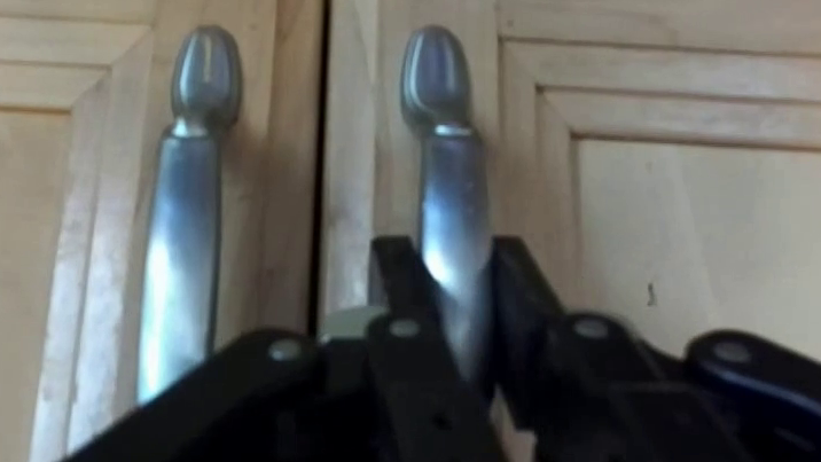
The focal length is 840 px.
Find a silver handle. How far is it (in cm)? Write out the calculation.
Pixel: (181, 267)
Opposite edges: (150, 212), (220, 220)
Size in the image = sqrt((220 - 150)**2 + (220 - 212)**2) = 70 px
Physical size ~ 1.4 cm
Depth = focal length * physical size / size in the image = 840 * 1.4 / 70 = 16.8 cm
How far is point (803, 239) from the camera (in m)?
0.196
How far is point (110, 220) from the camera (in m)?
0.189
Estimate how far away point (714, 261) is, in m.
0.194
